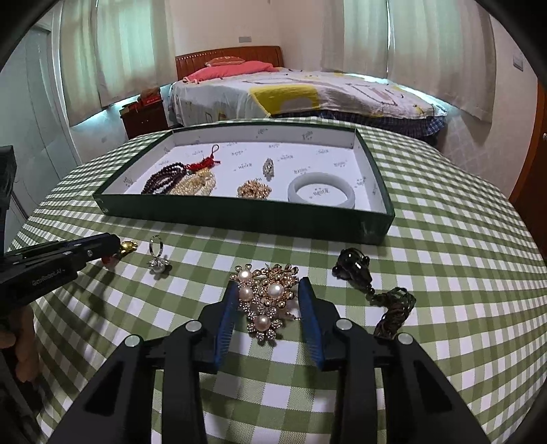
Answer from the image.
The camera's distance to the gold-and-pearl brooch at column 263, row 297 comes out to 0.128 m.
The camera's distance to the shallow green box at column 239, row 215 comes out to 0.170 m.
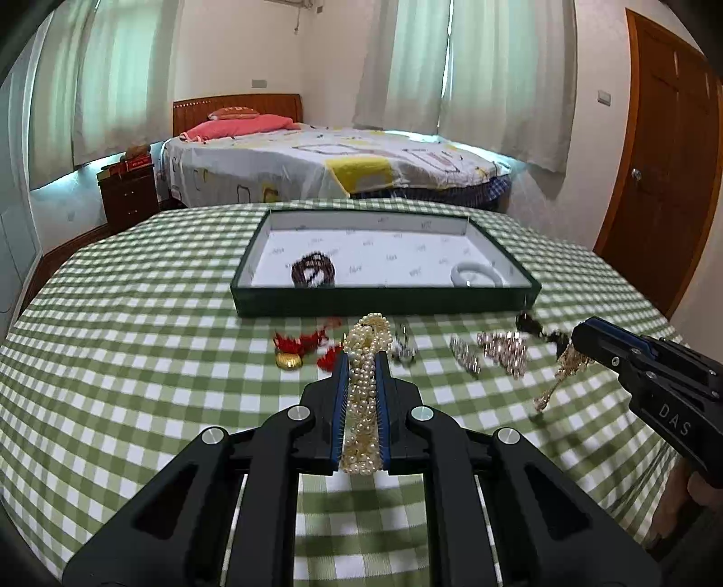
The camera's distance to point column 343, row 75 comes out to 1.984 m.
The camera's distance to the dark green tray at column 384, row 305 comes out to 0.260 m.
